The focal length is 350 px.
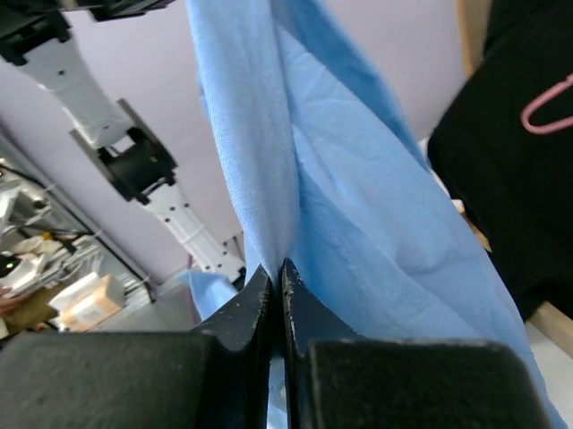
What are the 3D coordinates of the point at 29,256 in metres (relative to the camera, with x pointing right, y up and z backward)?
(-0.947, -0.142, -1.276)

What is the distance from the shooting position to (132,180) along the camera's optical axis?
0.476 meters

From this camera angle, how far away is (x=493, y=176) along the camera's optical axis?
315mm

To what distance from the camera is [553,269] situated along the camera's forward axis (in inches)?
14.72

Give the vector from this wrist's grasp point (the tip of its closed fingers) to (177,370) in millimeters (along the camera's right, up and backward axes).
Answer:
(-6, 6, 117)

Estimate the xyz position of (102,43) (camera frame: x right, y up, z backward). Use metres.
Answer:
(-0.342, 0.325, -0.646)

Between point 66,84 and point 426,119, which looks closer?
point 66,84

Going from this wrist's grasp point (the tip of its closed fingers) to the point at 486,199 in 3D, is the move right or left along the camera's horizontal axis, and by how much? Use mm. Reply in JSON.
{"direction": "right", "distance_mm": 191}

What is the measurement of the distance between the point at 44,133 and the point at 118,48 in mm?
227

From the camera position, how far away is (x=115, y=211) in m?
0.810

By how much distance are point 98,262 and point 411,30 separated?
1159mm

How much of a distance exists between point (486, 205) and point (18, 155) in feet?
2.643

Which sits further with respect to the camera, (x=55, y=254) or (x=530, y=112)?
(x=55, y=254)

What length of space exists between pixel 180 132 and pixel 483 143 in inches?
24.84

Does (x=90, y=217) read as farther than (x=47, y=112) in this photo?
Yes

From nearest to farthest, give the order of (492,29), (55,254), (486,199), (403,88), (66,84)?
(492,29), (486,199), (66,84), (403,88), (55,254)

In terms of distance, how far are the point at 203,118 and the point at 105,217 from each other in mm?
326

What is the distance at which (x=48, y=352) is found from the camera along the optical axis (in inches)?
1.29

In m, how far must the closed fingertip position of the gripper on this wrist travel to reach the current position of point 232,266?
0.436

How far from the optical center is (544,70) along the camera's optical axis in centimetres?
27.9

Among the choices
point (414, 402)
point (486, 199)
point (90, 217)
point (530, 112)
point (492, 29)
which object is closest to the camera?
point (414, 402)

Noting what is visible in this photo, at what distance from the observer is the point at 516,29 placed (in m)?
0.262

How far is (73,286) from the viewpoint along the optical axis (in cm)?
92.1

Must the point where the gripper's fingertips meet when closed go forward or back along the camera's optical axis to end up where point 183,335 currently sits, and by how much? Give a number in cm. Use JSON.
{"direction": "back", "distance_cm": 11.5}

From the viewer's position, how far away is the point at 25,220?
29.37 inches

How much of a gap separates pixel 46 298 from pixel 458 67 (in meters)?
1.493

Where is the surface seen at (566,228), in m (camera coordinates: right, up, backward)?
(0.288, -0.011, -0.357)
